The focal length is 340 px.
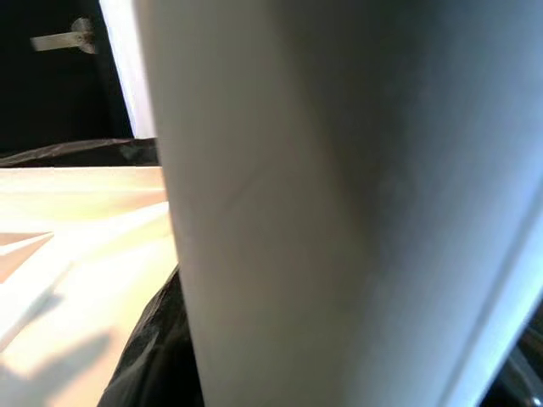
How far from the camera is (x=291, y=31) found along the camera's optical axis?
43 mm

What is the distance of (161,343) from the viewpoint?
2.49 inches

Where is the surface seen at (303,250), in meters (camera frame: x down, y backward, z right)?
(0.008, -0.049, 0.005)

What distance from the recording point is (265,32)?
0.152 feet

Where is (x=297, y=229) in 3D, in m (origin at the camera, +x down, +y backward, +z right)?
(0.005, -0.048, 0.004)

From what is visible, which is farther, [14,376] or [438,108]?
[14,376]

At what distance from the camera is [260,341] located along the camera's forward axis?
0.06 meters

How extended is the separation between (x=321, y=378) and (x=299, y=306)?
0.02 m

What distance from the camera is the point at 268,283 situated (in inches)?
2.08

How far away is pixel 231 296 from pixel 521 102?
0.05m

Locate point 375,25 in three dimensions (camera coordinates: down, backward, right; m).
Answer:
(-0.020, -0.039, 0.012)

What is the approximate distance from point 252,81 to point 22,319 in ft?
0.82

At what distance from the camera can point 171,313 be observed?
6.7 cm

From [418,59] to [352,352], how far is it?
1.81 inches

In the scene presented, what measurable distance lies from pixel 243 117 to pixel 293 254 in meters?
0.02

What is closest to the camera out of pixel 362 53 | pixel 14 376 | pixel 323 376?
pixel 362 53

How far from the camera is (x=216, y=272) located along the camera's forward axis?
5.8 centimetres

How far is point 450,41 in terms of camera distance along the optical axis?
0.134 feet

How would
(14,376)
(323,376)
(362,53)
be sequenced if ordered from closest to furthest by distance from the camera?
(362,53), (323,376), (14,376)

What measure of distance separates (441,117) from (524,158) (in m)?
0.01

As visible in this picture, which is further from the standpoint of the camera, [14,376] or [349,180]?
[14,376]

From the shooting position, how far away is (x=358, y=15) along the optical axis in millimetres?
39
